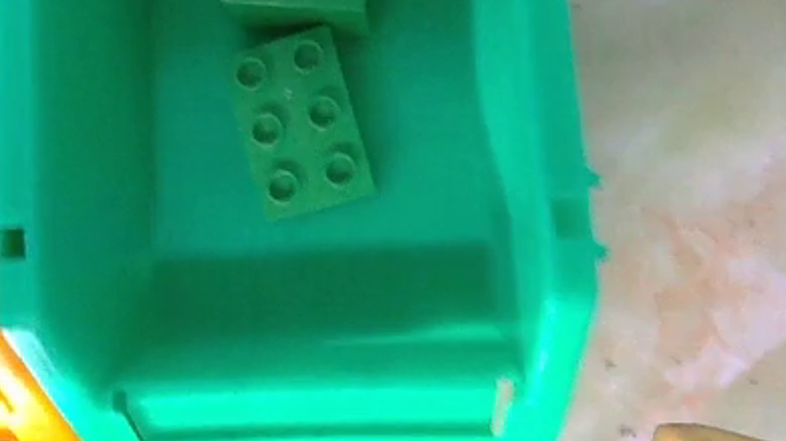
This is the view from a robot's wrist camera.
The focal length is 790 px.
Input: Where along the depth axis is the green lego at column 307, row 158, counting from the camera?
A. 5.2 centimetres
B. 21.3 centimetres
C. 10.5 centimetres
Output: B
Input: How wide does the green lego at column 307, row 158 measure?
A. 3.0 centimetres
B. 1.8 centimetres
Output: A
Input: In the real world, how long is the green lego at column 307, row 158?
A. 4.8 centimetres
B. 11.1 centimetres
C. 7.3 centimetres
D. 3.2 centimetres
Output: A
